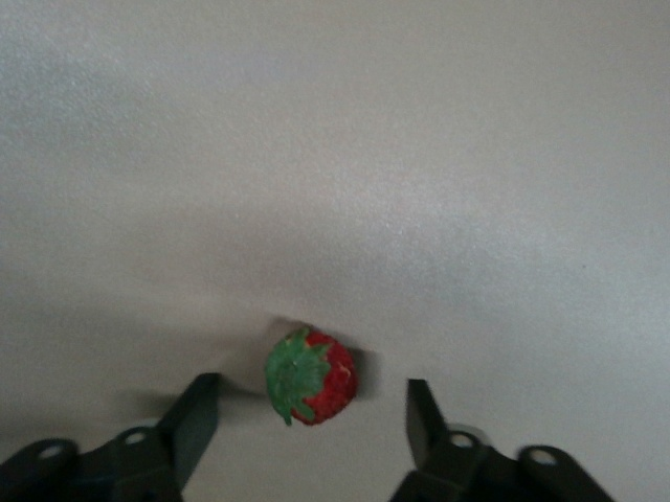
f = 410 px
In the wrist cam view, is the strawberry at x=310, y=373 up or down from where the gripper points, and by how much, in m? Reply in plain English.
In the gripper's frame, the strawberry at x=310, y=373 sits relative to its pointing line, up or down, at 0.023 m up.
